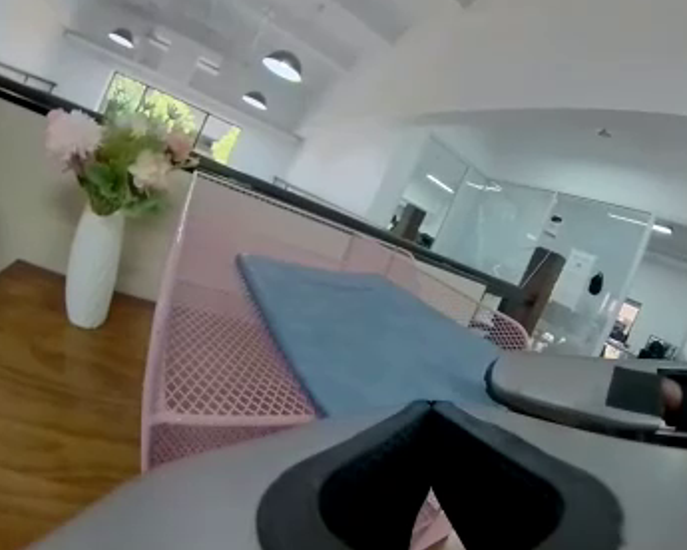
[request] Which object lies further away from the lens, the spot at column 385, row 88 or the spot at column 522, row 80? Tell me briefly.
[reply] The farther one is the spot at column 385, row 88.
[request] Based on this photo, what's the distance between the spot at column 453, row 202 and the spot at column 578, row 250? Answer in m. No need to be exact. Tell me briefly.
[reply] approx 1.8 m
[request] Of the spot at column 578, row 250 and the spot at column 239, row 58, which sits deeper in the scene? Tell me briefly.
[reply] Probably the spot at column 239, row 58.
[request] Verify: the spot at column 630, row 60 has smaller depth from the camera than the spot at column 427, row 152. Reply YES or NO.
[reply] YES
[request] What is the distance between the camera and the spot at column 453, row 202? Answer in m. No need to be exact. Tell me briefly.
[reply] About 3.9 m from the camera.
